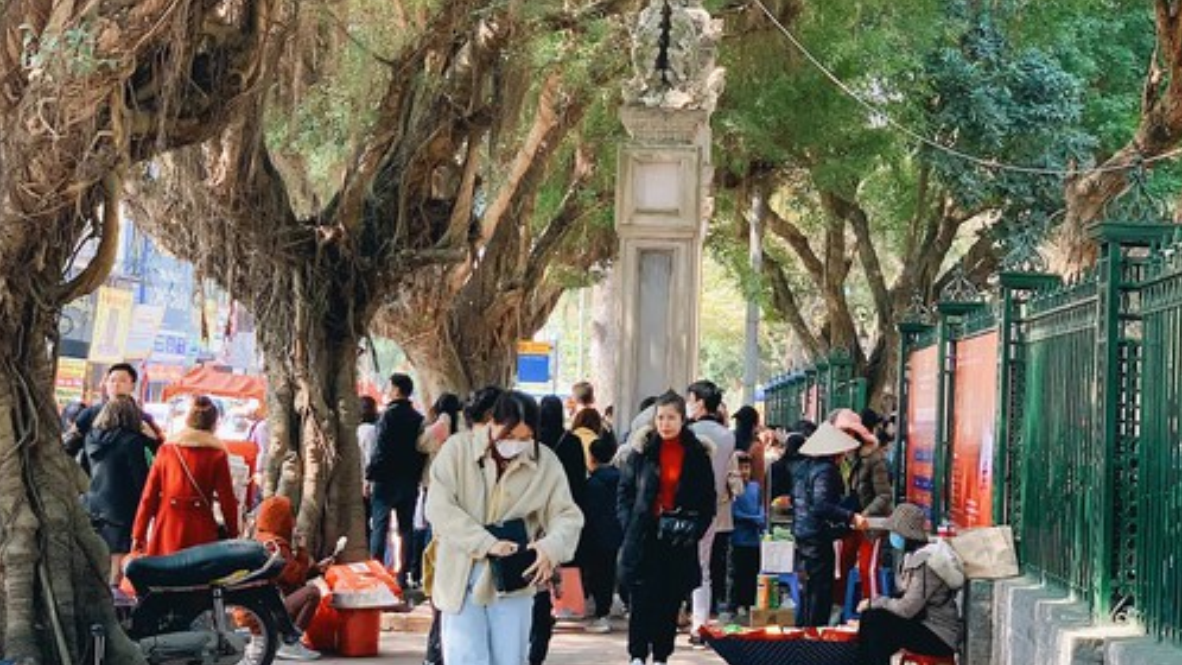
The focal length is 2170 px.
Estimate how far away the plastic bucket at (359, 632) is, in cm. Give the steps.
Edge pixels: (359, 607), (359, 658)
Real span ≈ 32.7 cm
Span in the image = 658 - 607 = 51 px
Distance from the camera = focal length · real span / span in the image = 2170 · 32.7 / 51 = 1391.4 cm
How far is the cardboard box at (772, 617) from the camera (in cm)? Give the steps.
Edge pixels: (749, 617), (794, 617)
Real span ≈ 33.9 cm
Span in the image = 794 - 749 = 45 px
Distance from the camera = focal length · real span / span in the image = 2170 · 33.9 / 45 = 1634.7 cm
